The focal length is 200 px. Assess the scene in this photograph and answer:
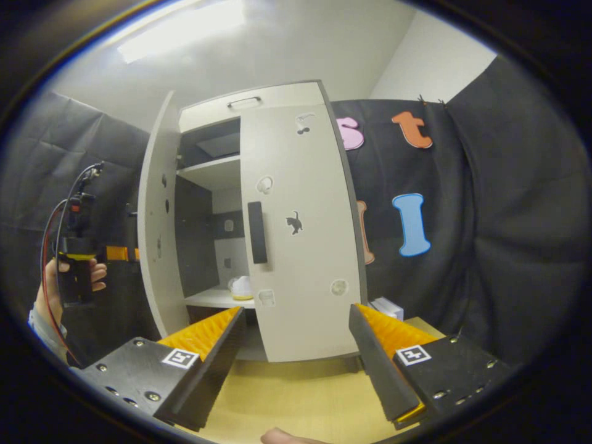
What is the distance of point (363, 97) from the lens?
6.416 ft

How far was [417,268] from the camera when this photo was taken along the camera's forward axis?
2.531ft

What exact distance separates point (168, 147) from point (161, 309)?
49.1cm

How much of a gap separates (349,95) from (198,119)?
7.276 feet

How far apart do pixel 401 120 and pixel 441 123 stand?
0.272 metres

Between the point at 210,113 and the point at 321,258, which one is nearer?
the point at 321,258

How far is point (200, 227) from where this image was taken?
67.9 cm

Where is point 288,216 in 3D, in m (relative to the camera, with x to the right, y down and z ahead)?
(-0.017, -0.015, 0.442)

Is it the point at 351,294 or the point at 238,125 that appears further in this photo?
the point at 238,125

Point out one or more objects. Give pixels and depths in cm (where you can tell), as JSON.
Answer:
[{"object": "yellow table", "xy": [295, 394]}, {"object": "pale shoe", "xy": [239, 287], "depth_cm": 50.4}, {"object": "shoe cabinet", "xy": [264, 227], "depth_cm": 43.8}]

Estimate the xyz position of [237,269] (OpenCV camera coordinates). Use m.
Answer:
(-0.244, 0.221, 0.772)

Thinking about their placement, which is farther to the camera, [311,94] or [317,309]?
[311,94]

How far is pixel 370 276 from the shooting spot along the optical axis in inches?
31.86

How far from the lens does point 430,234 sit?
30.22 inches

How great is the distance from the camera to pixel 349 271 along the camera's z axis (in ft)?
1.398

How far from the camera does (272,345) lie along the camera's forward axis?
1.293 feet

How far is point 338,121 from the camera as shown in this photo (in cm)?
90.8

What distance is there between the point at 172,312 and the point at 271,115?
66.1 centimetres
